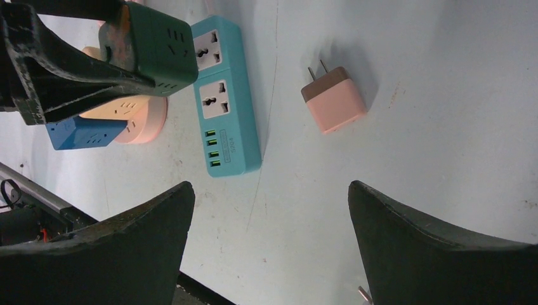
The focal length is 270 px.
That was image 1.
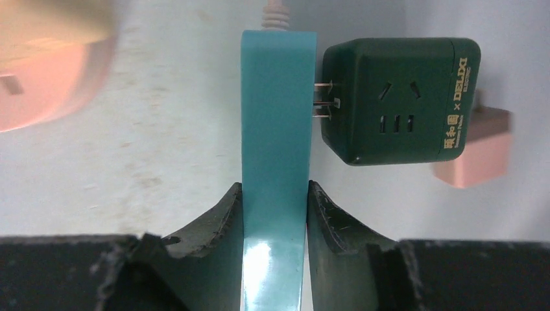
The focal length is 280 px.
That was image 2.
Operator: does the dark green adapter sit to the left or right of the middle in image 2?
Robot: right
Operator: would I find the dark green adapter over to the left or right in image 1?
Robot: left
